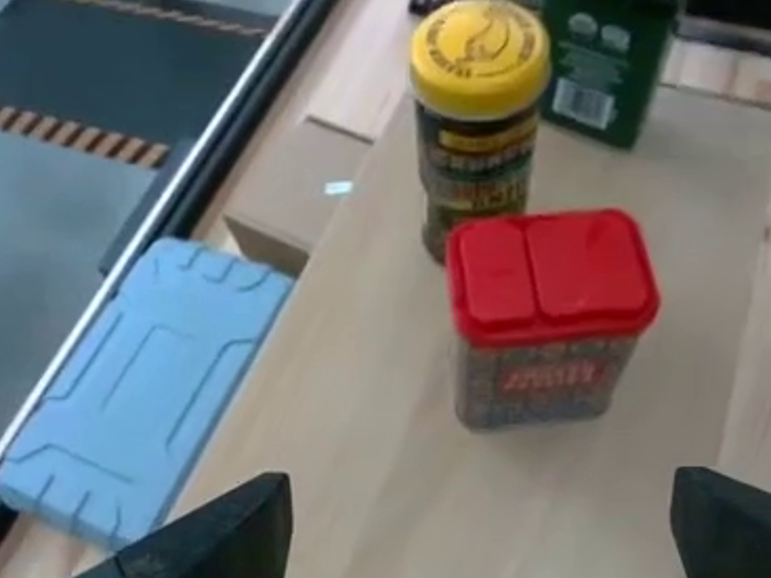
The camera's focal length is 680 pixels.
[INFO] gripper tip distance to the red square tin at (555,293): 4.9 inches.
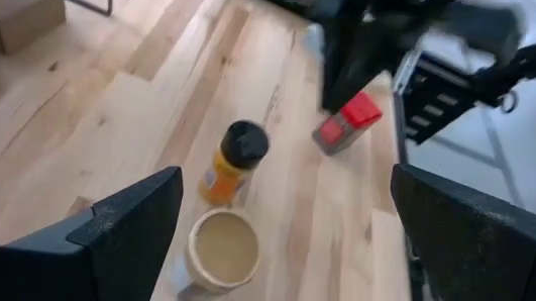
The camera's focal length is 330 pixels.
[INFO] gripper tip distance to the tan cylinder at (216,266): 6.3 inches.
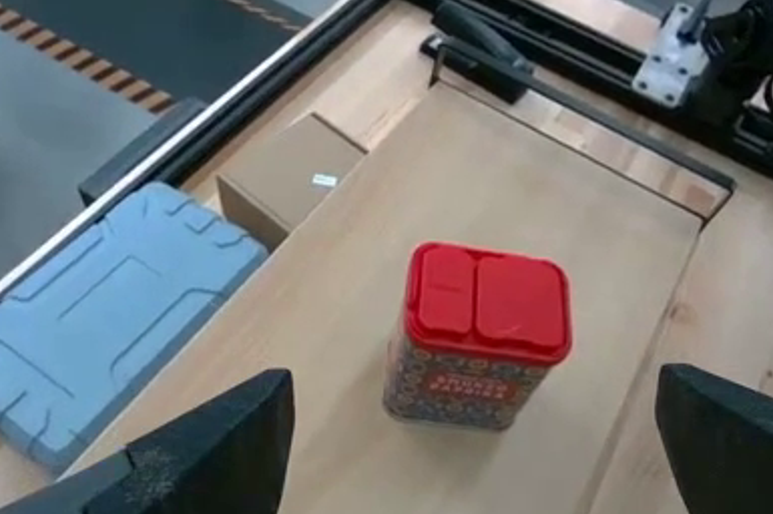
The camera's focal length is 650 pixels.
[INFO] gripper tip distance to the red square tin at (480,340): 5.5 inches.
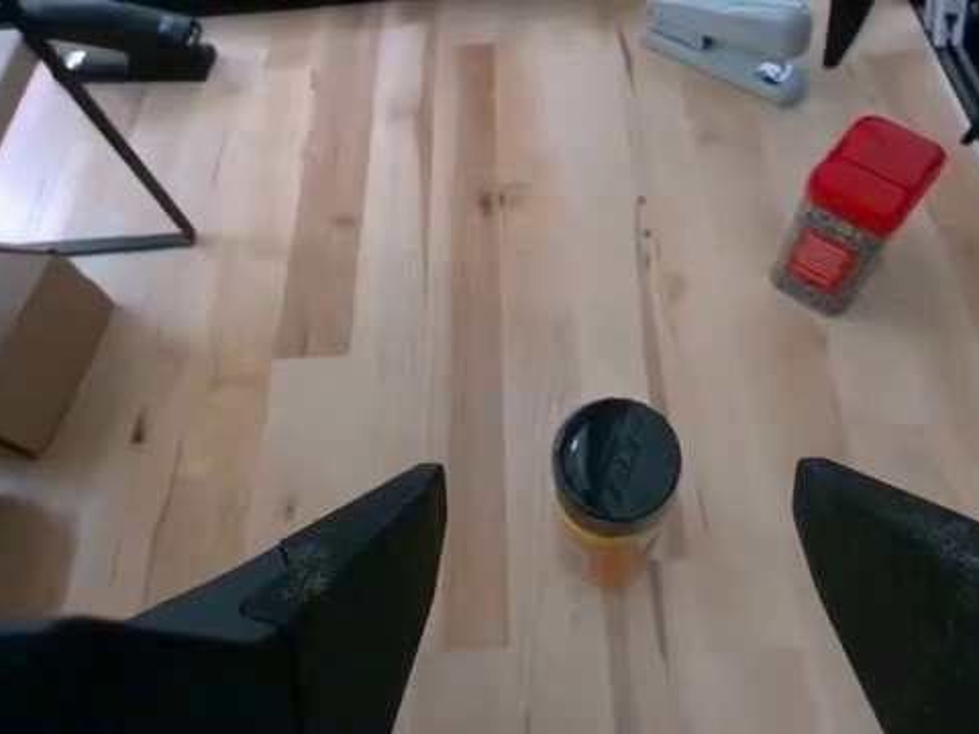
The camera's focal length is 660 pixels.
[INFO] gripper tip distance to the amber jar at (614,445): 4.6 inches.
